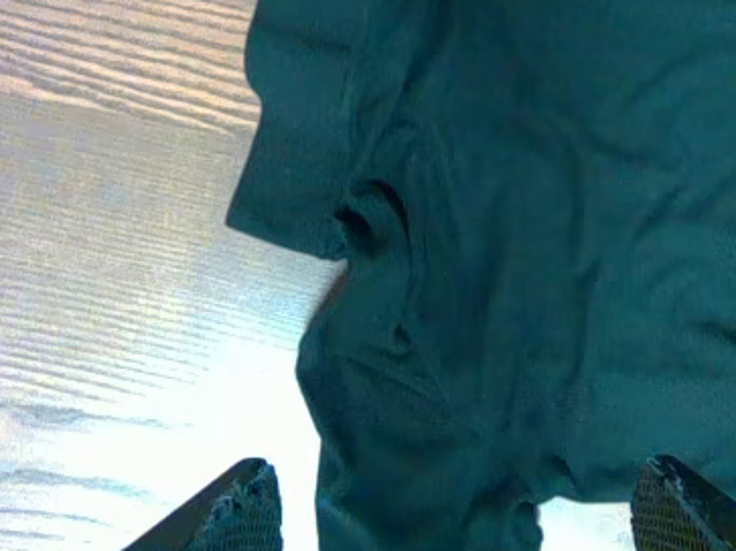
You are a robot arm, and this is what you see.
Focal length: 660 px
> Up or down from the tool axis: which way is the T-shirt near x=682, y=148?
down
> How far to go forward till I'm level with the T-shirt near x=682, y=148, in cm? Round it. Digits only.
36
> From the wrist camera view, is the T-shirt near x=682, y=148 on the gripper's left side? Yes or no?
No
